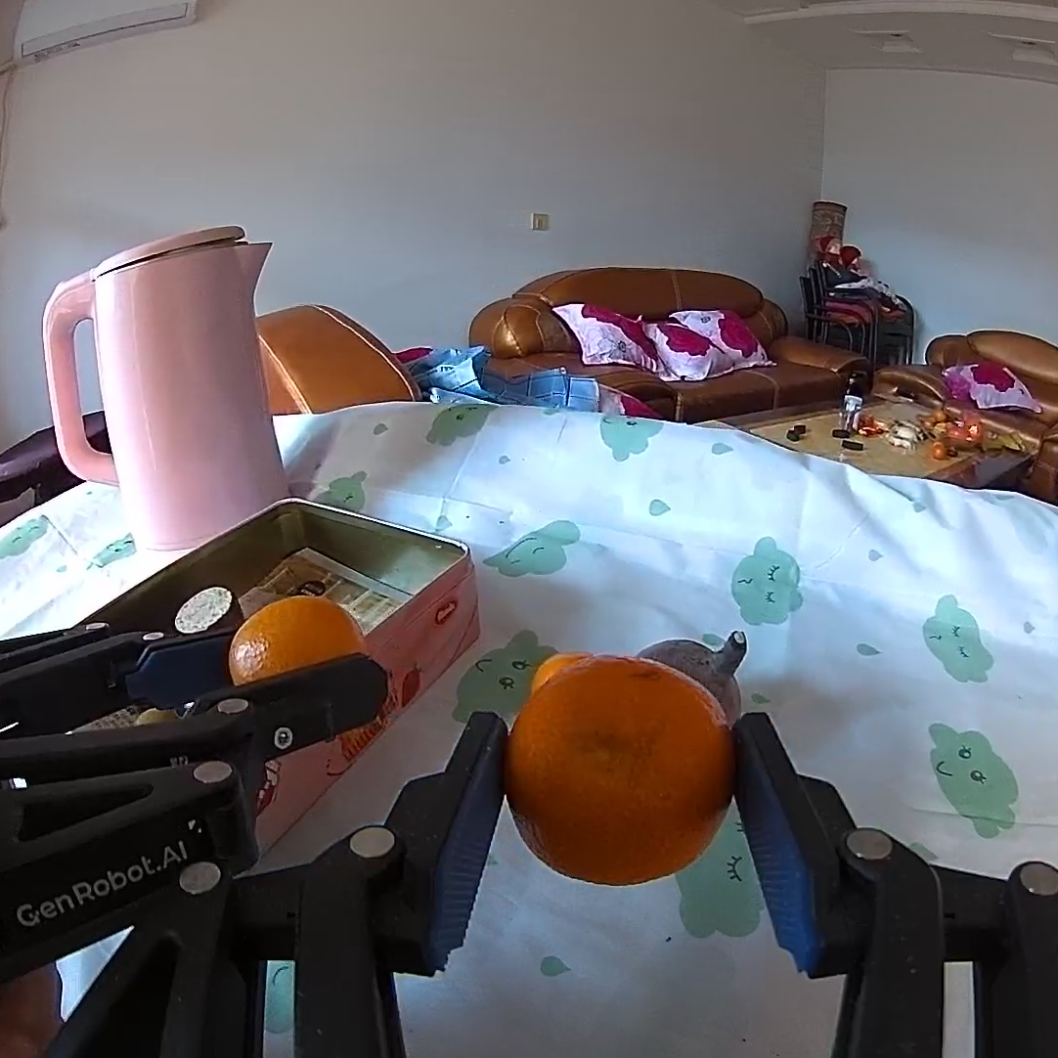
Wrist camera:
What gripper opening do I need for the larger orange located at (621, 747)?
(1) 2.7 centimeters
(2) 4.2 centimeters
2

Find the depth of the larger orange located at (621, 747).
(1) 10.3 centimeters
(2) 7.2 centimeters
1

